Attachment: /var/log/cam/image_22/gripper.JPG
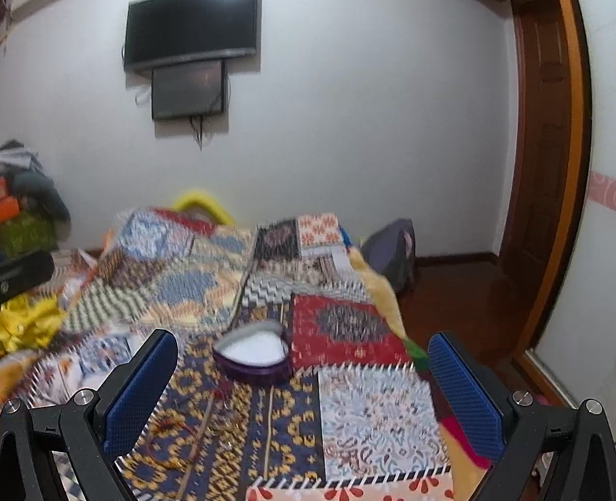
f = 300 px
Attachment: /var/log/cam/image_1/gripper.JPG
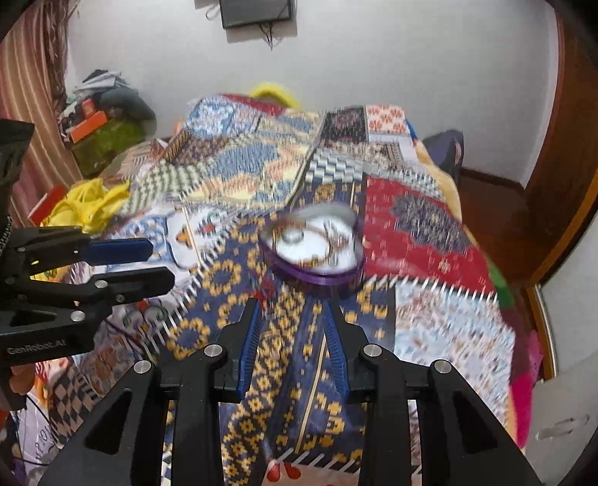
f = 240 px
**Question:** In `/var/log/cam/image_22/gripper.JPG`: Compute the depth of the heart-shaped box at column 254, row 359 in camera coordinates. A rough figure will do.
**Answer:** ~0.3 m

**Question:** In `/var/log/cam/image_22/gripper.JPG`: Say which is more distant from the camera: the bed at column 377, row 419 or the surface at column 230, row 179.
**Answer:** The surface at column 230, row 179

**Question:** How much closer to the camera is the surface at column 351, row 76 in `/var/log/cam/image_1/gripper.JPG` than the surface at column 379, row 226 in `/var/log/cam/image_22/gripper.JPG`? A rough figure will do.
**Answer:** 0.7 m

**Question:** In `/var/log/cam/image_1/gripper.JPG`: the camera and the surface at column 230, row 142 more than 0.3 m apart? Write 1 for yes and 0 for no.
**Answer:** 1

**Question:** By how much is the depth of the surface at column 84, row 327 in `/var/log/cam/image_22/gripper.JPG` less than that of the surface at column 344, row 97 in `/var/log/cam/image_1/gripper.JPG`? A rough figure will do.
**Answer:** 0.8 m

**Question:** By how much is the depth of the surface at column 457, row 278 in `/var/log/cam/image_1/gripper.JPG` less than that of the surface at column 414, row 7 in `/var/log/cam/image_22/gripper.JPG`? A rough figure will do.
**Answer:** 1.1 m

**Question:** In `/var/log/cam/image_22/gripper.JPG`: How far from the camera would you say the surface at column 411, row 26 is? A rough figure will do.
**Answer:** ~1.3 m

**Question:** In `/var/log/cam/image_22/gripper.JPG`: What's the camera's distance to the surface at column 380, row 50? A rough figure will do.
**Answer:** ~1.4 m

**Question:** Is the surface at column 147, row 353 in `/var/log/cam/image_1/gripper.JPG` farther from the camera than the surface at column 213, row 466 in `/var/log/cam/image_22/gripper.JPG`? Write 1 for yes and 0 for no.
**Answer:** 0

